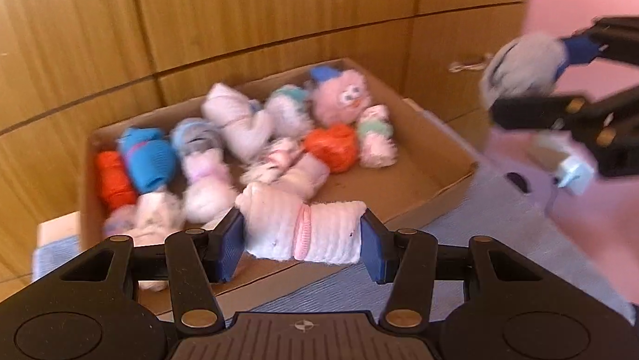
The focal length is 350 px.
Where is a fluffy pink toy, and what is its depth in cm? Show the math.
Position in the image: (341, 99)
Edge pixels: (313, 113), (366, 87)
Size in pixels = sqrt((366 - 313)^2 + (113 - 87)^2) = 59 px
Physical size: about 6.7 cm
Distance = focal length * physical size / size in pixels = 350 * 6.7 / 59 = 39.7 cm
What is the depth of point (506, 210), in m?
0.30
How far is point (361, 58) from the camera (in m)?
0.47
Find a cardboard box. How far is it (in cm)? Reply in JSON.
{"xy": [426, 182], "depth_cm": 32.9}
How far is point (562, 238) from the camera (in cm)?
26.2
